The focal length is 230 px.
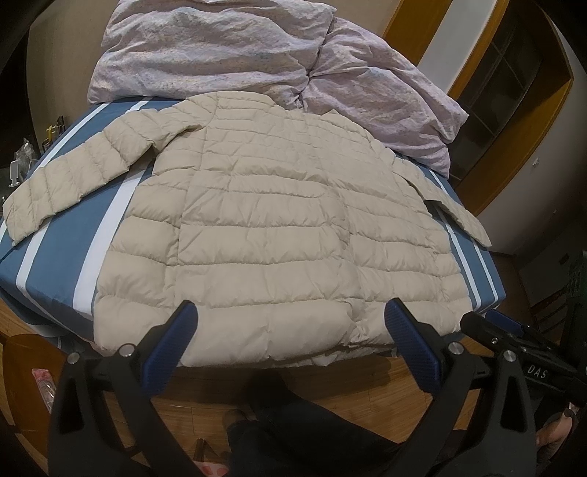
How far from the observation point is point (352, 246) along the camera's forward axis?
0.274 m

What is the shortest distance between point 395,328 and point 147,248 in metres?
0.219

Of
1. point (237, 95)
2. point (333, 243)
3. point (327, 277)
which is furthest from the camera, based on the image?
point (237, 95)

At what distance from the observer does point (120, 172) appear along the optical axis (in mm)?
240

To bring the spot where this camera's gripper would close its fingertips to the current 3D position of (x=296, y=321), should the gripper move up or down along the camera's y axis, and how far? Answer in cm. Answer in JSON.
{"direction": "down", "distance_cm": 3.6}

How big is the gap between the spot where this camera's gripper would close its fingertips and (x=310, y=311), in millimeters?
71

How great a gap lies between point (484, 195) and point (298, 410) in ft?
5.975

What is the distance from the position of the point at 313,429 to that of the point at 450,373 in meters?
0.414

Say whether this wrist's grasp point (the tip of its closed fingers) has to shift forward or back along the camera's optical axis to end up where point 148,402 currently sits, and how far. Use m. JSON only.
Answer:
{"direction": "back", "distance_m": 0.088}

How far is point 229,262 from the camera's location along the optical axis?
218 mm

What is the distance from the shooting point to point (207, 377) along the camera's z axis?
72.4 centimetres

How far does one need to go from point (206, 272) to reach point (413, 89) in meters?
0.700

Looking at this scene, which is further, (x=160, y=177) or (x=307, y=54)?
(x=307, y=54)

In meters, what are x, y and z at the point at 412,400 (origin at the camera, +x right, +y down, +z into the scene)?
(0.656, 0.878, 0.864)

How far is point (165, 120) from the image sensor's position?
30.7 cm

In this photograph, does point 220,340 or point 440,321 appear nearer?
point 220,340

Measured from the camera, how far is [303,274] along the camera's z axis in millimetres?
223

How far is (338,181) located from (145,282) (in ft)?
0.996

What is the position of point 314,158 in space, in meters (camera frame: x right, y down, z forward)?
(0.040, -0.146, 0.388)

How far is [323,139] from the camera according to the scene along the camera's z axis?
1.511 feet

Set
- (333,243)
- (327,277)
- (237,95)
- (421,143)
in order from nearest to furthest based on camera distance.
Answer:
(327,277), (333,243), (237,95), (421,143)

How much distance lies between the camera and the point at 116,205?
228 millimetres

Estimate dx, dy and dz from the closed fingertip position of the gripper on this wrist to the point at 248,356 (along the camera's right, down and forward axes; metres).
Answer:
(-0.036, 0.062, 0.036)

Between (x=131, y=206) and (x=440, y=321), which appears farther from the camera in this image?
(x=440, y=321)

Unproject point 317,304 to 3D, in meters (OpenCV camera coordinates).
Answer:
(0.024, 0.060, 0.203)

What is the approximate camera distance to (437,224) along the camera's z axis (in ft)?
1.252

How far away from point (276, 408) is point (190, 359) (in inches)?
18.17
